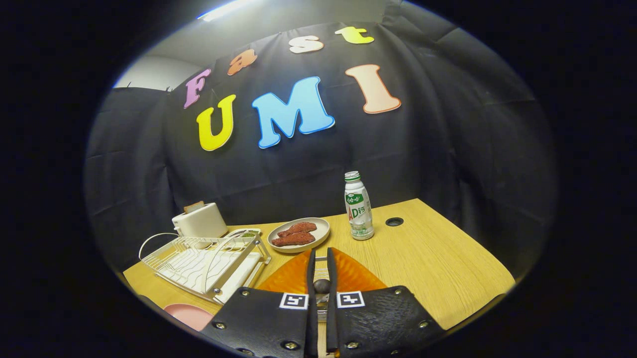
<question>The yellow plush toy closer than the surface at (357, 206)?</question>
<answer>This photo doesn't show any yellow plush toy.</answer>
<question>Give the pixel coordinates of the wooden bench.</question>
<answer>(438, 258)</answer>
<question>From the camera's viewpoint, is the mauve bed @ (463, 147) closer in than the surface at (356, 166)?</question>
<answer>There isn't a mauve bed in this view.</answer>
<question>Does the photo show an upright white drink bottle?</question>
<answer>yes</answer>
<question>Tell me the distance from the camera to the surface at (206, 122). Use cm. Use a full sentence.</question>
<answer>The range from the camera to the surface at (206, 122) is 67.7 centimetres.</answer>
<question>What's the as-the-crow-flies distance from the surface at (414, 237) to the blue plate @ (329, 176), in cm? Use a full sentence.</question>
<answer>I can't see the blue plate here.</answer>
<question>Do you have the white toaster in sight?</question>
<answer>yes</answer>
